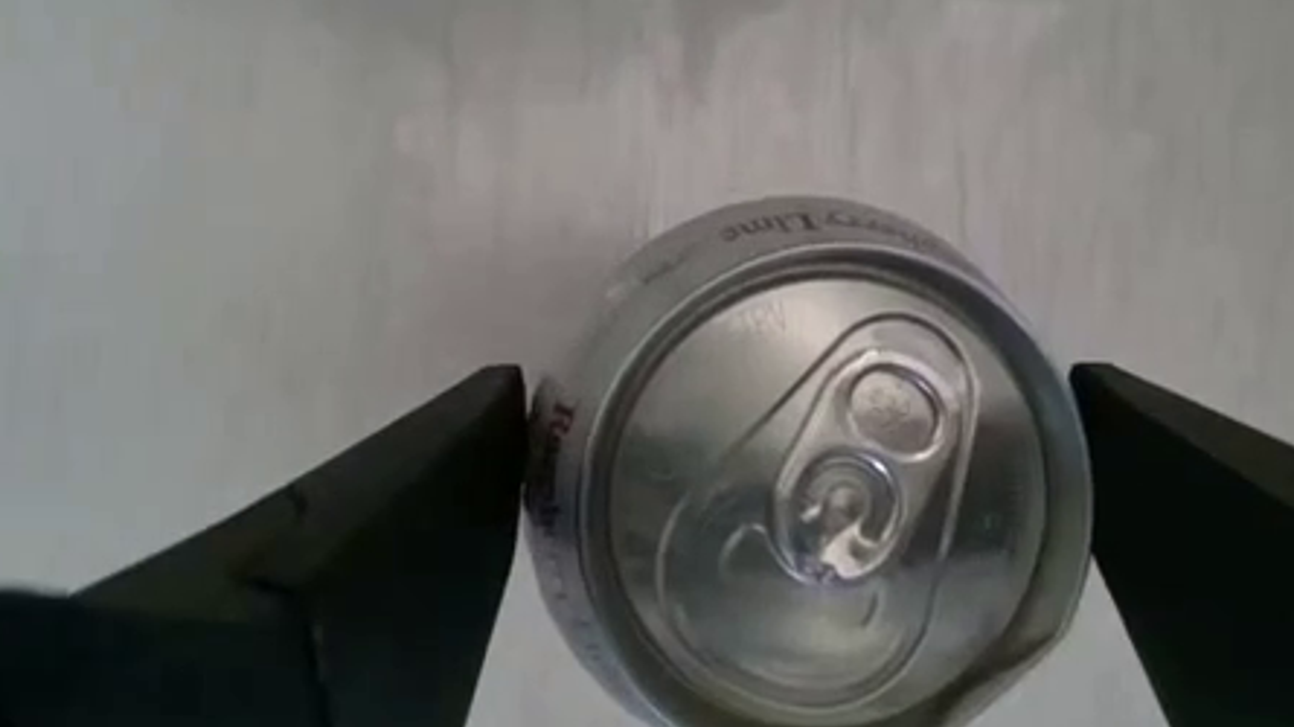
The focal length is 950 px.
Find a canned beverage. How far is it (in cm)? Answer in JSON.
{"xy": [812, 495], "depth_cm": 9.3}
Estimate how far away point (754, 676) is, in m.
0.09
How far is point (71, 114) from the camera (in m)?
0.20
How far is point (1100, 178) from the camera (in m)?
0.23
